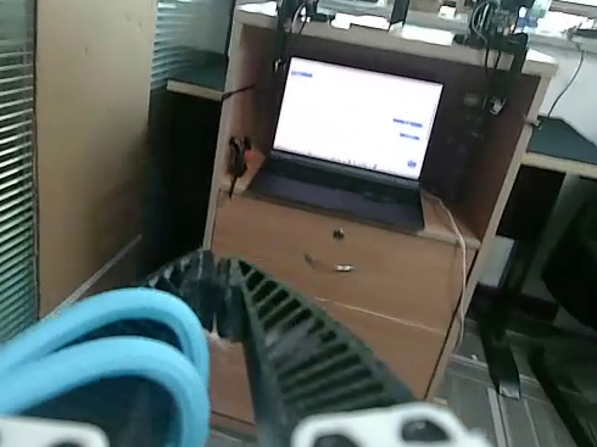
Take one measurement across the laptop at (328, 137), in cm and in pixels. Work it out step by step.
Actual size ≈ 41.6 cm
Endpoints: (276, 127), (424, 157)
Size in pixels = √((424 − 276)² + (157 − 127)²) = 151 px
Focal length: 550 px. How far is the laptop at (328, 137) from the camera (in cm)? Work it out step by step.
Distance from the camera = focal length × actual size / size in pixels = 550 × 41.6 / 151 = 151.5 cm
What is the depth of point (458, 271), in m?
1.281
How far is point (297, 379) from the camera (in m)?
0.092
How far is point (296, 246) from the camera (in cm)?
130.7
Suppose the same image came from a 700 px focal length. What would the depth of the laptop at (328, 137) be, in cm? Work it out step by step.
Distance from the camera = focal length × actual size / size in pixels = 700 × 41.6 / 151 = 192.8 cm
